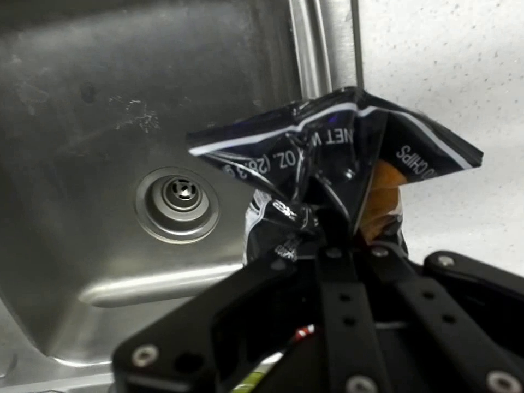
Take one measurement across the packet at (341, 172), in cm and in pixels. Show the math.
Actual size: about 4.8 cm
Opposite edges: (320, 97), (357, 229)
Size in the image = sqrt((357 - 320)^2 + (229 - 97)^2) = 137 px
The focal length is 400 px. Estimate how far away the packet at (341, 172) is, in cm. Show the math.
Depth = focal length * actual size / size in the image = 400 * 4.8 / 137 = 14.0 cm
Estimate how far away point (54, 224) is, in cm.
53.3
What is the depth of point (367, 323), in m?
0.086
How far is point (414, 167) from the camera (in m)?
0.139
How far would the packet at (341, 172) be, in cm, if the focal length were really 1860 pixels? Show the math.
Depth = focal length * actual size / size in the image = 1860 * 4.8 / 137 = 65.2 cm
